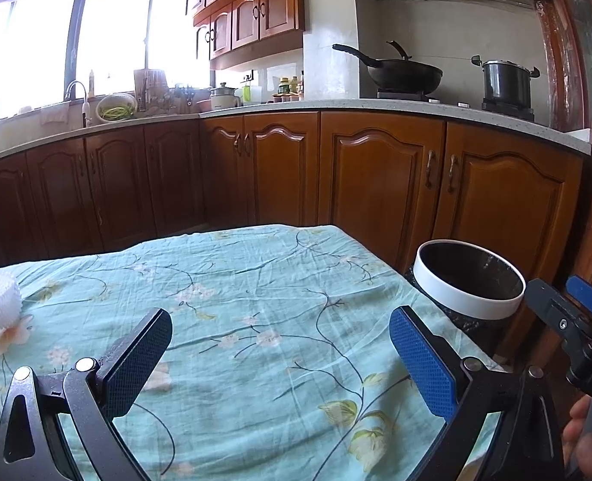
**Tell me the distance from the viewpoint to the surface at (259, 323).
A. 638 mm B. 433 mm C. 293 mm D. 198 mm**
C. 293 mm

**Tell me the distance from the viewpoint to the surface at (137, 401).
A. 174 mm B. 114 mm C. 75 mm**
A. 174 mm

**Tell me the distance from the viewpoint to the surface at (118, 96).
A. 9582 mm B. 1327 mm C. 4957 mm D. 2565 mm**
B. 1327 mm

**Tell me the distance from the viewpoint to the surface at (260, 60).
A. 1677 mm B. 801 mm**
A. 1677 mm

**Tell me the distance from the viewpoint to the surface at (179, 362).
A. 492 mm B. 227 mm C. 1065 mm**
B. 227 mm

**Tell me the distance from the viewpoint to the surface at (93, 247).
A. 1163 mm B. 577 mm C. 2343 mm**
A. 1163 mm

